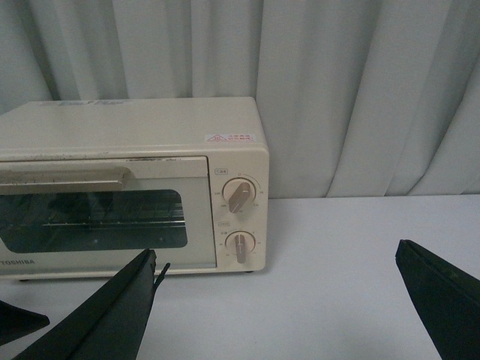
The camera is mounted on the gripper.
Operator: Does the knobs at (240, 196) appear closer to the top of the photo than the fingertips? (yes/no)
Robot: Yes
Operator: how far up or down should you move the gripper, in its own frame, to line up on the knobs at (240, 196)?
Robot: Down 10.4 cm
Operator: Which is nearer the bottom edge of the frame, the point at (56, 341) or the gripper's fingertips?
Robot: The point at (56, 341)
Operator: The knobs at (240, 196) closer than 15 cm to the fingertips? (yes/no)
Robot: No
